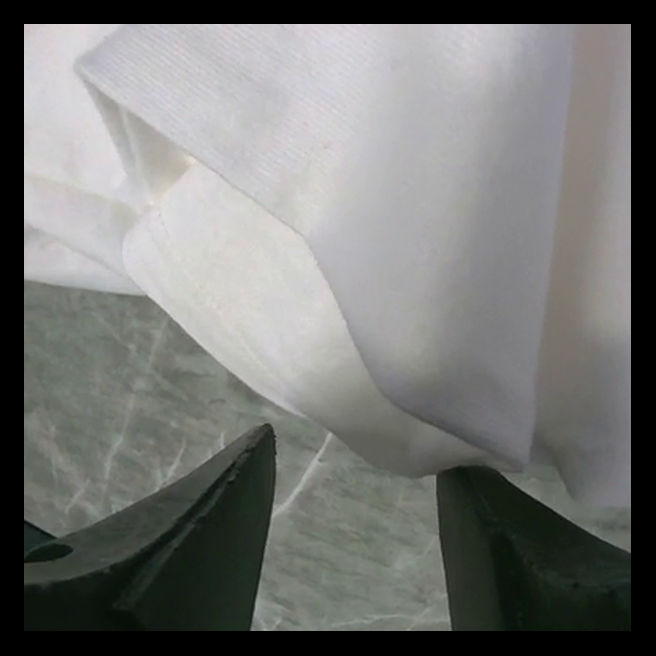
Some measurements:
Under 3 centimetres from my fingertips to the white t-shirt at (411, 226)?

Nope

